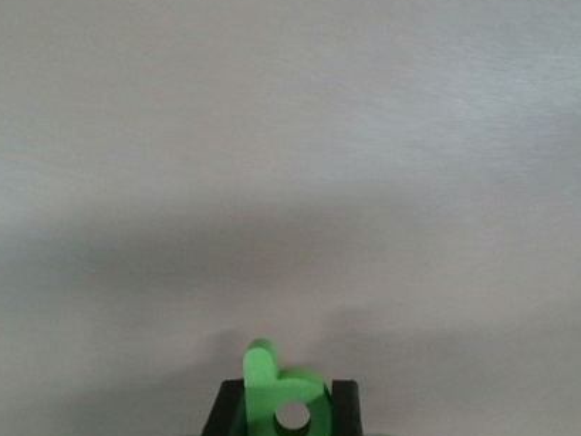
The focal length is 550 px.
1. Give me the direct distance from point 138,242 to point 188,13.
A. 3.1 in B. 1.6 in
A
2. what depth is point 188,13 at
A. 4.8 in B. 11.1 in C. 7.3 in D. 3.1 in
C
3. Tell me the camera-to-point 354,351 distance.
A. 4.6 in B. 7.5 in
B
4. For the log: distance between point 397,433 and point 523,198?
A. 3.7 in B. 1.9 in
A
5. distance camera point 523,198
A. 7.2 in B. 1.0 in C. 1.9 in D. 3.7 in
A
